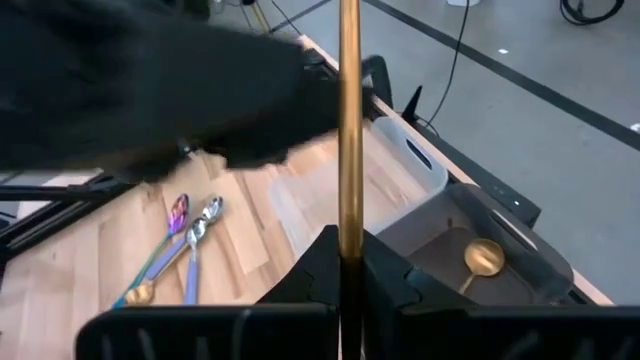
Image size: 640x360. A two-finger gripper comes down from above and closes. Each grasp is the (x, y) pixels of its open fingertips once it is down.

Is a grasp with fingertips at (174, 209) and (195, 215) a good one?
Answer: Yes

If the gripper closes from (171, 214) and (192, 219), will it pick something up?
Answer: Yes

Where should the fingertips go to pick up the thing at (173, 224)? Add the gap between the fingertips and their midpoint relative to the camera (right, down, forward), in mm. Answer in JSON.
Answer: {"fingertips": [[167, 215], [197, 217]], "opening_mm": 66, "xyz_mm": [-231, 59, 553]}

